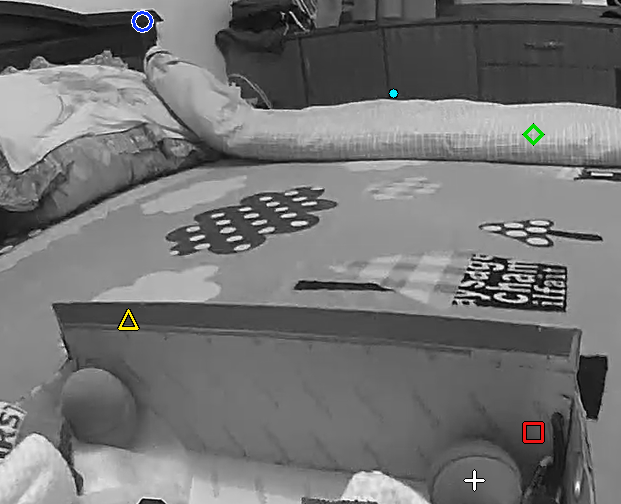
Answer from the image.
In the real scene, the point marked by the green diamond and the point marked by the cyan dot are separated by 142.3 centimetres, point to point.
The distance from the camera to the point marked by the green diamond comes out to 88.4 centimetres.
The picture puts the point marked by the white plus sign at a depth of 18.8 centimetres.
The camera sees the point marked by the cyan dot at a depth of 223.4 centimetres.
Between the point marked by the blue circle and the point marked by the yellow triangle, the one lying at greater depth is the point marked by the blue circle.
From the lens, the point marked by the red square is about 20.6 centimetres away.
